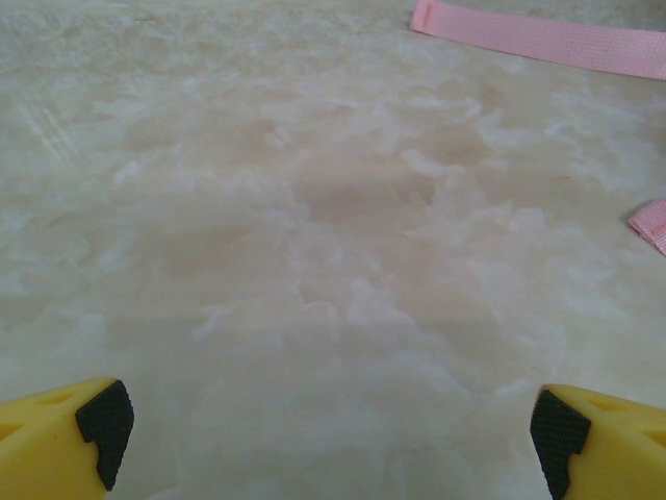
Measured only along the gripper's pointing direction, how far away from the fingertips is the pink strap at column 635, row 52 (mm)? Answer in JSON. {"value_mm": 222}
Please report the distance between the lens and the pink fabric at column 648, row 221. Measure in mm. Answer in JSON. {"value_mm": 194}
Align with the pink strap at column 635, row 52: left or right? Answer in JSON. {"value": "right"}
